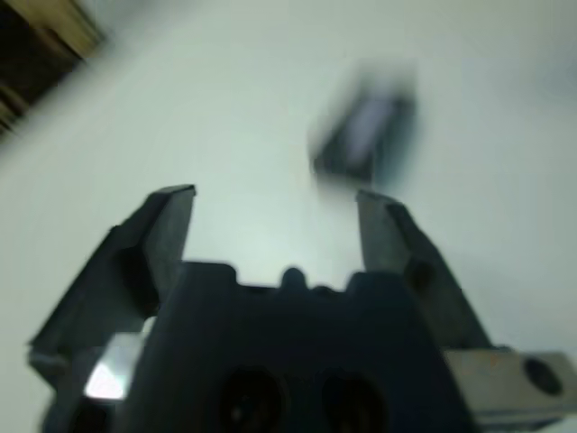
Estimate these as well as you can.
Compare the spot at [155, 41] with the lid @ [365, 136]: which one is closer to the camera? lid @ [365, 136]
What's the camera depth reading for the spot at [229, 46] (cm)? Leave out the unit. 42.7
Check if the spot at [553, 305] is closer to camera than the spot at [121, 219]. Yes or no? Yes.
